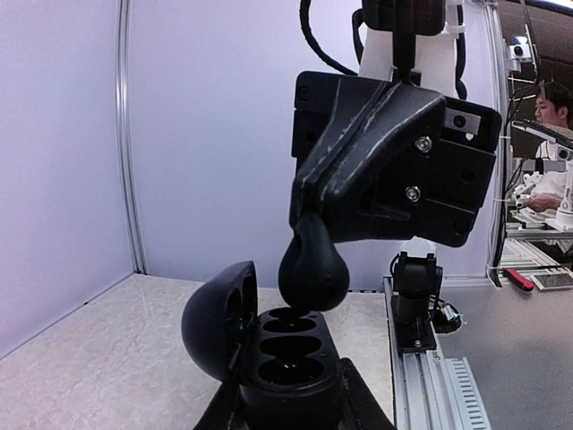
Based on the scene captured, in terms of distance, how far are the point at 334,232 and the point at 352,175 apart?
1.6 centimetres

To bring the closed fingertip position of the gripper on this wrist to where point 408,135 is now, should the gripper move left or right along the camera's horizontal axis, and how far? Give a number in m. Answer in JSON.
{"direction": "right", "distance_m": 0.039}

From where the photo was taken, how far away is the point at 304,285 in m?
0.071

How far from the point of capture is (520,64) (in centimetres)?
55.3

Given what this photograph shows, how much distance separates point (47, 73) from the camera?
0.549 meters

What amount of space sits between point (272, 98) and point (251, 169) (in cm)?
18.6

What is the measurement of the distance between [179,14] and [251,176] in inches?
20.44

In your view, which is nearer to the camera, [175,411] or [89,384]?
[175,411]

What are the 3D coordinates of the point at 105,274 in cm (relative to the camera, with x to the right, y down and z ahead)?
(-52.0, 16.8, 79.1)

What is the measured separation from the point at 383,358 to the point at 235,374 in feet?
1.559

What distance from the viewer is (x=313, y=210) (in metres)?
0.079

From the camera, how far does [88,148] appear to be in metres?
0.721

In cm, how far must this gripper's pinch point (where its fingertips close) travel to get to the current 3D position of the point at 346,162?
6.8

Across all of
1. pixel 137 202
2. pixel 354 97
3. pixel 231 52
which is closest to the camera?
pixel 354 97

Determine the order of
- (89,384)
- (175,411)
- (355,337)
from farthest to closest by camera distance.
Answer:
(355,337), (89,384), (175,411)

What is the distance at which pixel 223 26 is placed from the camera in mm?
720

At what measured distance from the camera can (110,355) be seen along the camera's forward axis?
0.482 metres

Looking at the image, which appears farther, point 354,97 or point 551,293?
point 551,293

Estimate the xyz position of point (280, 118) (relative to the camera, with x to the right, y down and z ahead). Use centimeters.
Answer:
(-1.6, -23.6, 74.7)

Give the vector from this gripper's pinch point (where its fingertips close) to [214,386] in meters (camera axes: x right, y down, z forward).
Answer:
(-0.112, 0.209, 0.331)

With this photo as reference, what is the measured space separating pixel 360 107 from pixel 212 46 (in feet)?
2.590

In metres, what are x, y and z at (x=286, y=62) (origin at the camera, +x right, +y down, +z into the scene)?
(-0.001, -0.374, 0.711)

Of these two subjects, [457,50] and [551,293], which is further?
[551,293]

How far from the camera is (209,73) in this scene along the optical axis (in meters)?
0.759

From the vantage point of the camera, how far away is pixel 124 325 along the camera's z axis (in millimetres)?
589

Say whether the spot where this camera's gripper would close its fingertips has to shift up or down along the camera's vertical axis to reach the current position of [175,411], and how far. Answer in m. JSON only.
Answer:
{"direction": "down", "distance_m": 0.224}

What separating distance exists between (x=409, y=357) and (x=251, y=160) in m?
0.576
